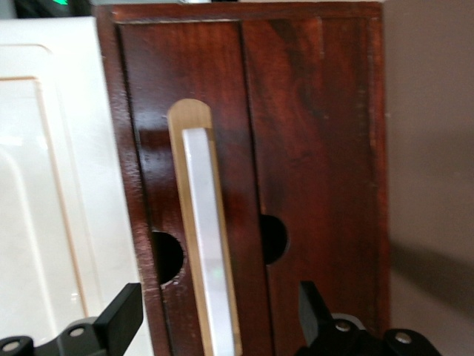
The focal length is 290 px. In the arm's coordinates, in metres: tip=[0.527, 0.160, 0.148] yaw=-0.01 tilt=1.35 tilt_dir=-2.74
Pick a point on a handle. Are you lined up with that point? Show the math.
Handle: pixel (208, 253)
Spot straight below the gripper: (436, 229)
Offset right in the image ≈ -0.022 m
Offset up in the image ≈ -0.004 m
Image right, in the arm's axes = (cos(yaw), sin(yaw)) = (cos(-0.01), sin(-0.01)) = (1.000, -0.010)
Image up, in the arm's axes = (-sin(yaw), cos(yaw)) = (0.010, 1.000)
Move = offset right * image right + offset up * image up = -0.022 * (1.000, -0.010) + (-0.004) * (0.010, 1.000) = (-0.022, -0.004) m
Goal = tip + move = (0.527, 0.160) + (-0.022, -0.004) = (0.505, 0.156) m
Length of the move = sqrt((-0.022)^2 + (-0.004)^2) = 0.022 m
Lined up (within 0.02 m)? 0.022 >= 0.02, so no
